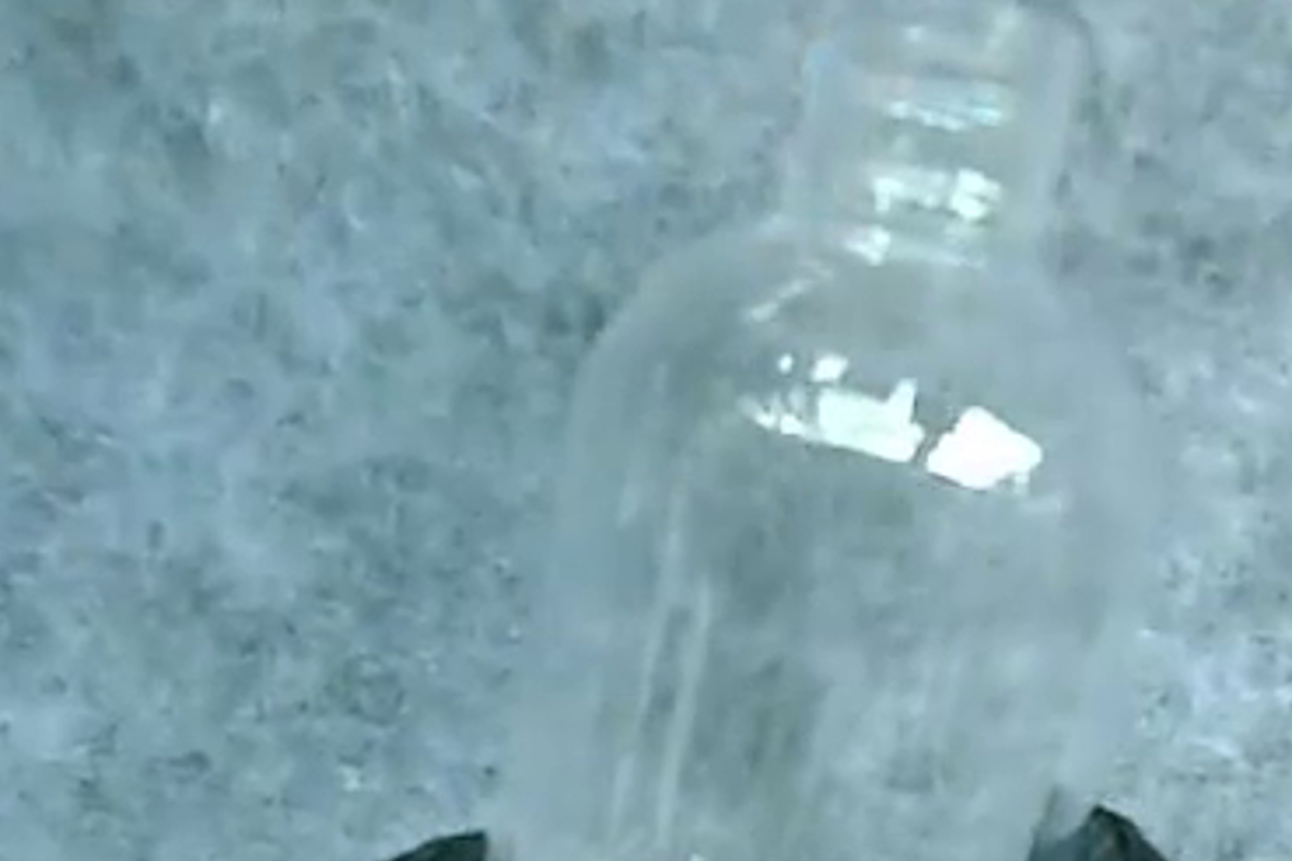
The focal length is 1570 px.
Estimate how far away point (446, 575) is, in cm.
13.7
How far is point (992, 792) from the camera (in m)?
0.14
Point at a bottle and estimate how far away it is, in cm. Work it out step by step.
Location: (856, 470)
Endpoints: (529, 672), (1052, 771)
Span in pixels = √((1052 − 529)² + (771 − 672)²) = 532 px
Real span ≈ 4.6 cm
Depth = focal length × real span ÷ span in pixels = 1570 × 4.6 ÷ 532 = 13.6 cm
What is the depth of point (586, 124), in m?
0.13
